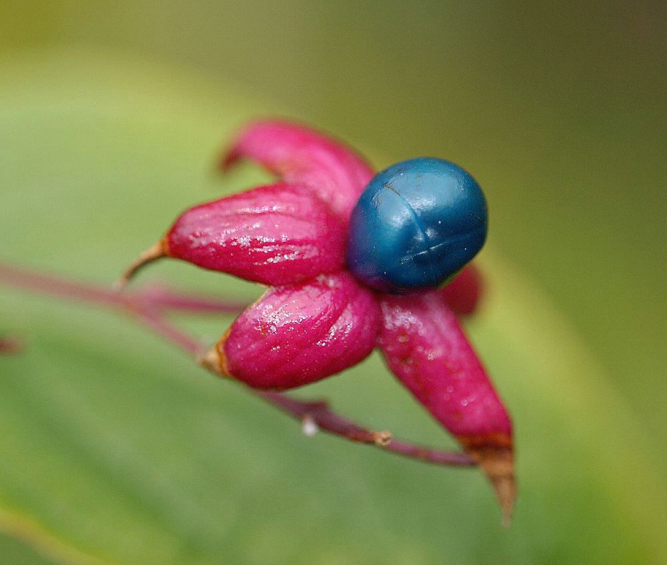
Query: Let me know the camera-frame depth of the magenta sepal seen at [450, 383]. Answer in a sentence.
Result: The depth is 0.061 meters.
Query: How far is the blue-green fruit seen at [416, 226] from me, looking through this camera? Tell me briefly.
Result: 0.059 meters from the camera.
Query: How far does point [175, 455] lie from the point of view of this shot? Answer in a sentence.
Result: I'd say 0.077 meters.
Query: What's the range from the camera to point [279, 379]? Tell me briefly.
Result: Approximately 0.059 meters.
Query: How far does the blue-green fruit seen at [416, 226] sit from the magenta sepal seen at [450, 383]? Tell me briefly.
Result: Around 0.008 meters, point to point.
